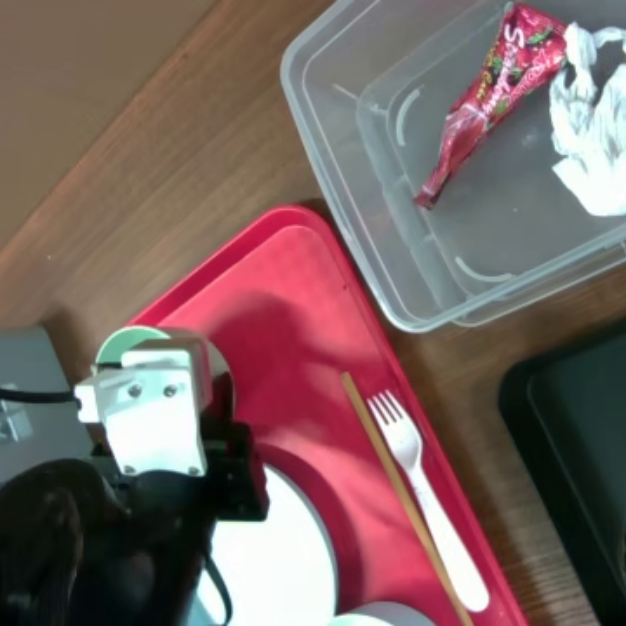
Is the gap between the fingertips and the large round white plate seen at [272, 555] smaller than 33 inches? yes
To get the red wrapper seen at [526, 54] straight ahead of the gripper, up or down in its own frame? up
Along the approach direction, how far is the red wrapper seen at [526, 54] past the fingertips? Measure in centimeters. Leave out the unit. 30.4
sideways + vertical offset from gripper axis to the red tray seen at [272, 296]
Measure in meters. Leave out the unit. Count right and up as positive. [-0.065, -0.109]
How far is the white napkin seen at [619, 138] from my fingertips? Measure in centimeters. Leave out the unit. 28.0
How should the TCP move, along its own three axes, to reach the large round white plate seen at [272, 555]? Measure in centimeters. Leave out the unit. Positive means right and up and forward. [-6.5, -30.3, 26.5]
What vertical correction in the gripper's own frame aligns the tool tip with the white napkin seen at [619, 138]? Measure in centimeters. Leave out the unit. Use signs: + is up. 3.1
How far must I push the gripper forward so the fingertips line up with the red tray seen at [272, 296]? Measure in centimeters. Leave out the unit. 35.1
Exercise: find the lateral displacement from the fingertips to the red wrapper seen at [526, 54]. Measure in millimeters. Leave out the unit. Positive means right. 105
